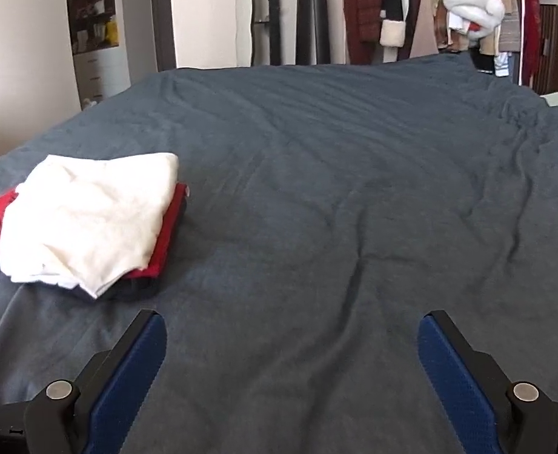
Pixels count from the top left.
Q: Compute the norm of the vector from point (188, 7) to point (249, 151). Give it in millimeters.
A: The distance is about 1797 millimeters.
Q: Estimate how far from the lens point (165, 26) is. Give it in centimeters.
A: I'd estimate 350.4 centimeters.
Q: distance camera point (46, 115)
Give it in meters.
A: That's 2.343 meters.
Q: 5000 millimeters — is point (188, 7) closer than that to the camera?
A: yes
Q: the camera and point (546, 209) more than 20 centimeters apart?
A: yes
